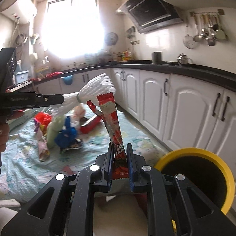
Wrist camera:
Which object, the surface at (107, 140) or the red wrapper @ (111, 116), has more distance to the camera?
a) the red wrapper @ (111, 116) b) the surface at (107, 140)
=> b
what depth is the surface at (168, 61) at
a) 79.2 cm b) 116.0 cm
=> b
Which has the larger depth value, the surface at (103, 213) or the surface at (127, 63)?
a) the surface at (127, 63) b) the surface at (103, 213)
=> a
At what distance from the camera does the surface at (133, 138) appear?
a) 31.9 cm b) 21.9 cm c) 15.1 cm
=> a
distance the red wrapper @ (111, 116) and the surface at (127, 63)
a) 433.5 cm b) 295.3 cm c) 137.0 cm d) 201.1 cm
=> c
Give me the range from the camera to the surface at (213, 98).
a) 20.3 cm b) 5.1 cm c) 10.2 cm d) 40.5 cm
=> d
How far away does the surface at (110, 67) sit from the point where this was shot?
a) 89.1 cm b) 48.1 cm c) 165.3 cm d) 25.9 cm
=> c
